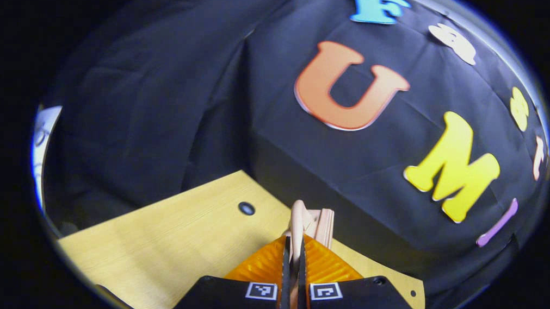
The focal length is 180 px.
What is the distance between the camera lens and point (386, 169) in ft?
1.263

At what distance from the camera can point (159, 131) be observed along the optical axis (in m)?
0.498

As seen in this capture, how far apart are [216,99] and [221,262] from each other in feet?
1.782

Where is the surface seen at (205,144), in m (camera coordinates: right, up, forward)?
(-0.258, 0.045, 0.599)

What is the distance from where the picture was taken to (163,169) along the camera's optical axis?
22.23 inches

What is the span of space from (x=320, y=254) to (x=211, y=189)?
1.305 feet

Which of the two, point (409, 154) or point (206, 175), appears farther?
point (206, 175)

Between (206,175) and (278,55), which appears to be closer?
(278,55)

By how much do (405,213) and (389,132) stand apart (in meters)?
0.274

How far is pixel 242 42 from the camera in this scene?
479 mm

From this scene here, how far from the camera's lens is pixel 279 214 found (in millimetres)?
483

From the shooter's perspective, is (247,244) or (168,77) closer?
(247,244)

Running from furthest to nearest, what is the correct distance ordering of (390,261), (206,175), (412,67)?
(206,175) → (390,261) → (412,67)

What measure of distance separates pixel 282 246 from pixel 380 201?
410mm

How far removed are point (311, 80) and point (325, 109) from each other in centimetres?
11.2

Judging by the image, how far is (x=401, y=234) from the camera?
36.9 cm

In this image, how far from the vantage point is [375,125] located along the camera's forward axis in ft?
1.277

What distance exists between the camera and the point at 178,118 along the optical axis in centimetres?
51.4

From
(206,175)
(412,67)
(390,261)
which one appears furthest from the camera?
(206,175)

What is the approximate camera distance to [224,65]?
502 millimetres

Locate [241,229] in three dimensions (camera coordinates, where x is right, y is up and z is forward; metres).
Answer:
(-0.085, -0.199, 0.365)

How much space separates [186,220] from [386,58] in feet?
2.276

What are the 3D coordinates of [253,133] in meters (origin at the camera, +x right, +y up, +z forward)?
(-0.068, 0.074, 0.536)
